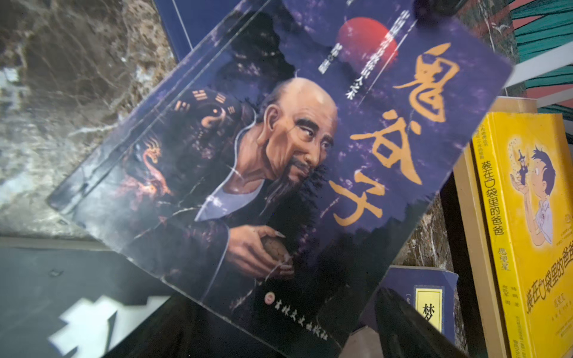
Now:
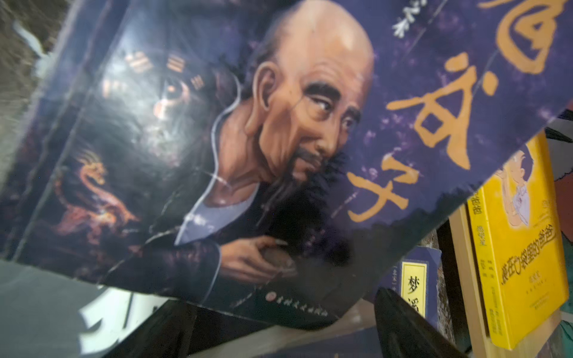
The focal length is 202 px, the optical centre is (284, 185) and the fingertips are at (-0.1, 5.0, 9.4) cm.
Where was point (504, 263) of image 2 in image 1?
[529, 288]
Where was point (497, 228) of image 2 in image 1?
[520, 250]
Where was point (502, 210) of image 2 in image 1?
[525, 229]
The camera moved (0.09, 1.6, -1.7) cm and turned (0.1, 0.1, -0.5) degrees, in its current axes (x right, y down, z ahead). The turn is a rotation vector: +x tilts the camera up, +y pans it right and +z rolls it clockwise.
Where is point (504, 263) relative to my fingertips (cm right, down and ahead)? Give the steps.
Match in image 1: (529, 288)
Lens distortion: small
With the camera's turn undone = (529, 288) rotated by (-0.1, -0.1, 0.5) degrees = (527, 290)
Shift in y = 290 - 263 = 27 px
Pixels from centre = 290 - 185 = 105 px
Depth = (focal length * move down - pixels from centre * move ahead) / shift = (202 * 1.6 - 105 * (-1.7)) / 27 = (323.2 - (-178.5)) / 27 = 501.7 / 27 = 18.6 cm
Right of the camera: about 20.5 cm
Down from the camera: about 6.7 cm
Offset = (right, down, depth) - fingertips = (20.5, 6.7, 18.6) - (-0.1, 5.0, 9.4) = (20.6, 1.7, 9.2) cm
Would the fingertips close on that exact spot? no
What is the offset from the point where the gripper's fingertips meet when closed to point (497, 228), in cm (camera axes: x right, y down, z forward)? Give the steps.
Match in image 1: (520, 250)
Lens distortion: small
With the camera's turn undone = (520, 250) rotated by (-0.1, -0.1, 0.5) degrees = (519, 252)
Shift in y = 252 - 228 = 24 px
Pixels from centre = 252 - 185 = 67 px
Depth = (focal length * move down - pixels from centre * move ahead) / shift = (202 * 1.6 - 67 * (-1.7)) / 24 = (323.2 - (-113.9)) / 24 = 437.1 / 24 = 18.2 cm
Right of the camera: about 19.4 cm
Down from the camera: about 3.6 cm
Offset = (right, down, depth) - fingertips = (19.4, 3.6, 18.2) - (-0.1, 5.0, 9.4) = (19.5, -1.4, 8.8) cm
Would the fingertips close on that exact spot? no
